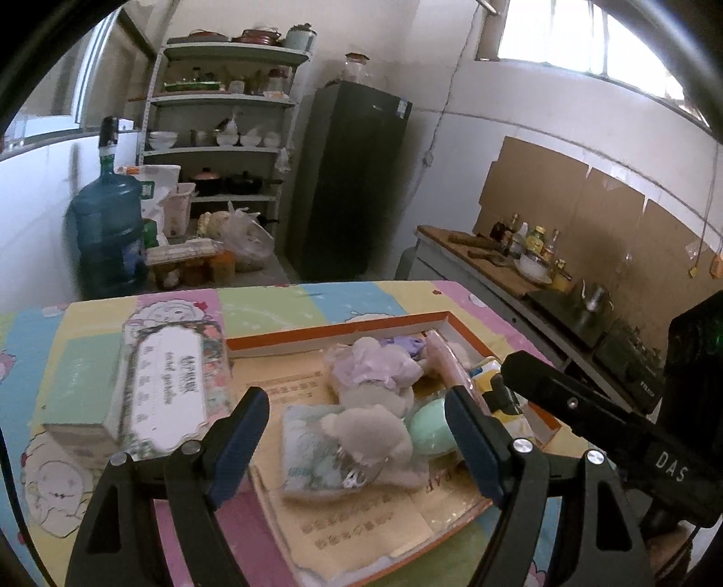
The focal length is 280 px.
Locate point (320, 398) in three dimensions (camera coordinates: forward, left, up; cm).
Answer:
(24.9, 3.6, -7.8)

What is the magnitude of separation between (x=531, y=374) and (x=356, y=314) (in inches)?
11.48

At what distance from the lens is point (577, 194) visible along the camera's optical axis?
0.93 meters

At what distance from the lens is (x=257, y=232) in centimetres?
91.1

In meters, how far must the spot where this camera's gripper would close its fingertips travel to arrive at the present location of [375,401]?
0.06

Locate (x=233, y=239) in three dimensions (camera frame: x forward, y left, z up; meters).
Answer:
(0.893, 0.449, 0.273)

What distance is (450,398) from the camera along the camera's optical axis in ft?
0.36

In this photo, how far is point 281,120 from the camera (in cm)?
160.2

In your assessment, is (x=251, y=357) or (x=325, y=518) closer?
(x=325, y=518)

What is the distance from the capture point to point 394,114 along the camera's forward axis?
58.59 inches

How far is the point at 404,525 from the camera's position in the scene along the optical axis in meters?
0.16

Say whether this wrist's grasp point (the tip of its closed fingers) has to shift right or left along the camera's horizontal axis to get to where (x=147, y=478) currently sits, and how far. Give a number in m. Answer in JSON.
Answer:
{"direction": "left", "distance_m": 0.063}

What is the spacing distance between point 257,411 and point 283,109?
2.17m

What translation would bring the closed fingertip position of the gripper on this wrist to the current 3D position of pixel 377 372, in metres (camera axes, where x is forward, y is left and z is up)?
(0.068, -0.013, -0.006)

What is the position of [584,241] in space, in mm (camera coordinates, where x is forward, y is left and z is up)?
(955, -1069, 351)

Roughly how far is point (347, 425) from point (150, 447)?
12.7cm

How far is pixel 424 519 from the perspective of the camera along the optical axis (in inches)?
6.62

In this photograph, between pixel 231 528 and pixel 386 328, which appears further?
pixel 386 328

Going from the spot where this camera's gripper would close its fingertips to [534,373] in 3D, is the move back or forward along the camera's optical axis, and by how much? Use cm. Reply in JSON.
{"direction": "back", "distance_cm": 2.0}

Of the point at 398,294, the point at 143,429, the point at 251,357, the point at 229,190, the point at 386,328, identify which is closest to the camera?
the point at 143,429

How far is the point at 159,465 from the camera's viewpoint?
60 mm

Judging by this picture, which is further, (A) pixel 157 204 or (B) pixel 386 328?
(A) pixel 157 204

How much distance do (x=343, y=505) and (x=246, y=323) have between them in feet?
0.76

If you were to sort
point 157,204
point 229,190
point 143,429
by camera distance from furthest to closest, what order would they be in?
point 229,190
point 157,204
point 143,429

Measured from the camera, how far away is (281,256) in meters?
2.20

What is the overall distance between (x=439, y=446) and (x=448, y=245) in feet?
3.25

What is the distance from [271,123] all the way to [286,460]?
7.009ft
